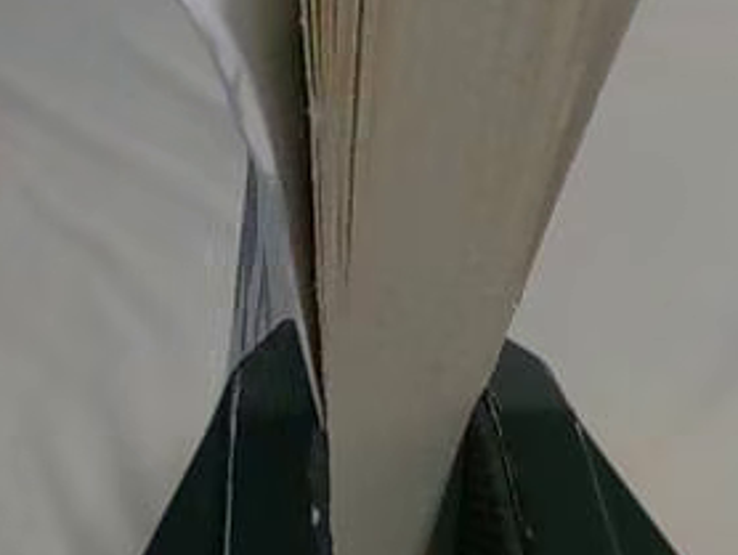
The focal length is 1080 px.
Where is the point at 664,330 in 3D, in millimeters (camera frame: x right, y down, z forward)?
(139, 25, 528)

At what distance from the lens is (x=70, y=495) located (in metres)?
0.472

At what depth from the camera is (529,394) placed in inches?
3.31

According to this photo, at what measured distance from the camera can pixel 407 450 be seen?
0.082 metres

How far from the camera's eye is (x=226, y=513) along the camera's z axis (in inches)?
2.87

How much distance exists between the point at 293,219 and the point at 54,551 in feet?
1.362

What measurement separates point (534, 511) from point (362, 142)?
2.8 cm

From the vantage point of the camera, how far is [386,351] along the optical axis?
77 mm

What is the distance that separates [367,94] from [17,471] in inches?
17.92

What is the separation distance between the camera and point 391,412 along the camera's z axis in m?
0.080

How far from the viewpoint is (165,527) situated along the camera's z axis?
0.073 meters

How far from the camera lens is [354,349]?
0.076 meters

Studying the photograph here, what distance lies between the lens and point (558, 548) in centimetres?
7.4

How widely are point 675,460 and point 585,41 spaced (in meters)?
0.423

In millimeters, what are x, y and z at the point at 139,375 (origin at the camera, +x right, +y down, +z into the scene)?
(-112, 48, 525)

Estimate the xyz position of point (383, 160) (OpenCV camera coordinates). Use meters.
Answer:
(0.001, -0.008, 0.070)
